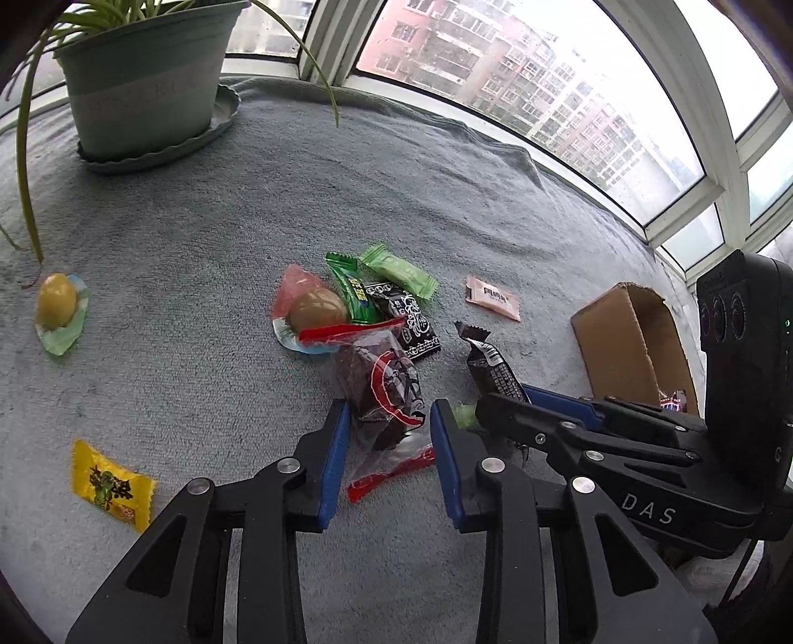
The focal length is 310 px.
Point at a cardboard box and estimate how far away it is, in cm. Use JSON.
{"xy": [629, 341], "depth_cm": 18.3}
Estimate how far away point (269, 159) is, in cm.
18.8
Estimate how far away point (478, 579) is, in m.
0.119
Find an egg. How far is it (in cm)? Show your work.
Location: (317, 309)
Opposite edges: (288, 315), (344, 303)
Apparent size = √((344 − 288)² + (315 − 303)²) = 57 px
Real size ≈ 2.7 cm
Distance from the camera = focal length × real size ÷ apparent size = 310 × 2.7 ÷ 57 = 14.7 cm
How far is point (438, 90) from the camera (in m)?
0.315
